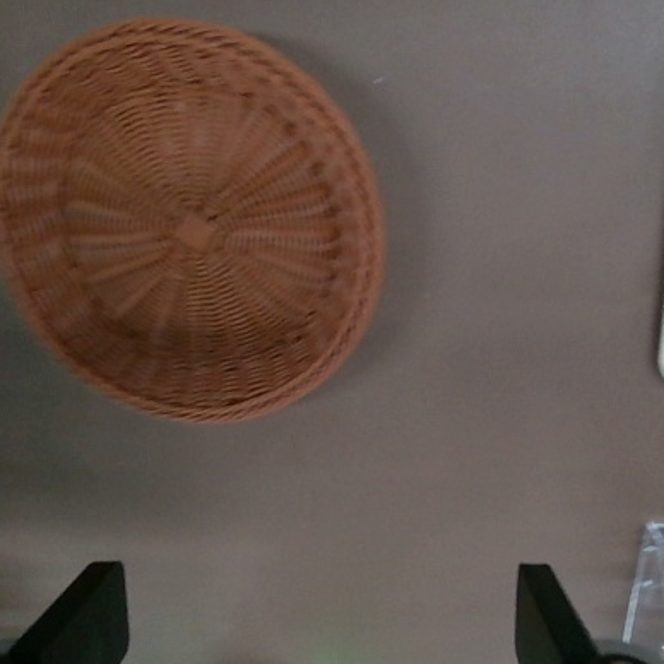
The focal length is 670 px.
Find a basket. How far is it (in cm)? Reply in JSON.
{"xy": [183, 197], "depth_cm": 50.8}
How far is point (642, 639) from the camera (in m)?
0.678
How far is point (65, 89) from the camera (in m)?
0.458
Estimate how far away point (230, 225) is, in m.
0.516
